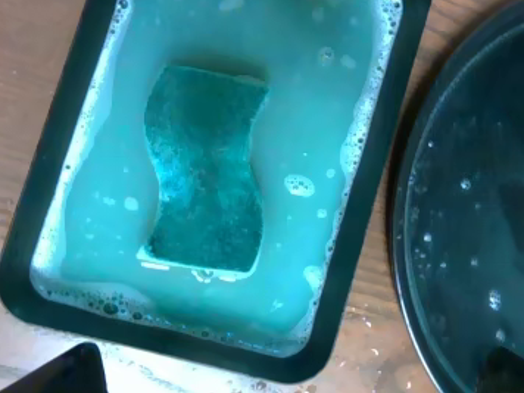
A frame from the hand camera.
I need to line up with the teal sponge. How far sideways? I need it in centimeters.
left 5.4
distance from camera to the teal sponge? I need it in centimeters. Leave out the unit.
29.8
